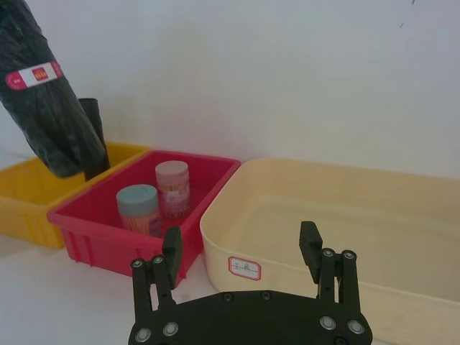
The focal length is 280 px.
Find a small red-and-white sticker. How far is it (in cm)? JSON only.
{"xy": [241, 267], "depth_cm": 25.7}
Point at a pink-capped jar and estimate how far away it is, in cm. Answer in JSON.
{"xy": [171, 172], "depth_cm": 40.8}
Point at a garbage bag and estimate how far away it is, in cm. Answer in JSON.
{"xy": [37, 96], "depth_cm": 18.0}
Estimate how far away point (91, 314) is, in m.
0.289
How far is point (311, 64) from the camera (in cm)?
40.0
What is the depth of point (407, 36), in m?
0.348
